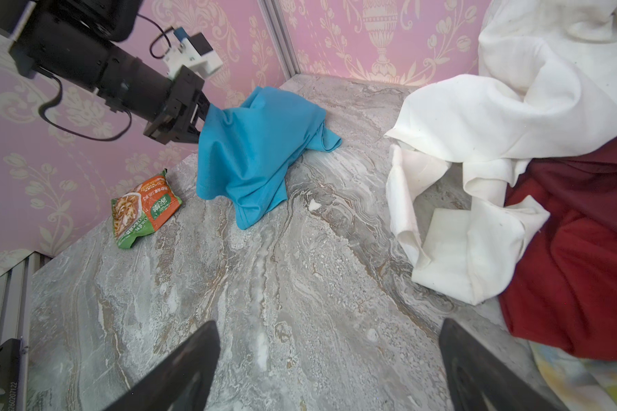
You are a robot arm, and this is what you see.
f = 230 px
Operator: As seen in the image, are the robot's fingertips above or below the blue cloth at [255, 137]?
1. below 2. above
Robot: 1.
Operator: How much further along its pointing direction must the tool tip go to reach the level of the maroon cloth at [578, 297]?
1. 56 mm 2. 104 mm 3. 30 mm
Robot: 1.
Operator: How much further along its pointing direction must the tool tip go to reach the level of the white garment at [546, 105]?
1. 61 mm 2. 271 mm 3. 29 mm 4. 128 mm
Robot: 4.
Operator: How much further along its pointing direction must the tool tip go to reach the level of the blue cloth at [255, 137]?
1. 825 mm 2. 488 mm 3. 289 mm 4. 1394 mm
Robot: 3.
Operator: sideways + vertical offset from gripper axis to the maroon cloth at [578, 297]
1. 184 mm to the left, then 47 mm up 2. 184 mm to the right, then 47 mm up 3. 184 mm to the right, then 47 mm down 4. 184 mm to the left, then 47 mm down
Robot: 3.
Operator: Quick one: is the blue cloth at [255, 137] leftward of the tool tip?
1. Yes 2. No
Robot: 1.
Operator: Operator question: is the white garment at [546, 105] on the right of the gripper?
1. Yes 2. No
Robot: 1.
